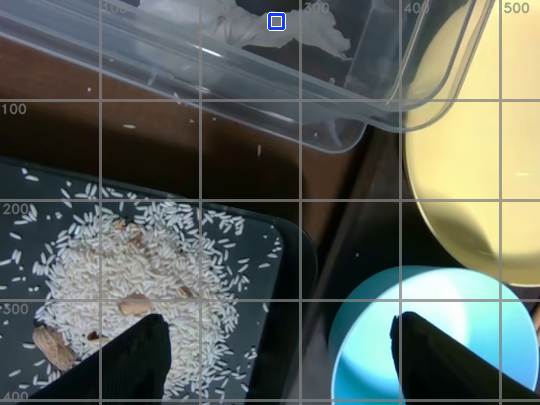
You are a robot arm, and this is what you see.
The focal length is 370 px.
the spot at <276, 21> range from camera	18.1 cm.
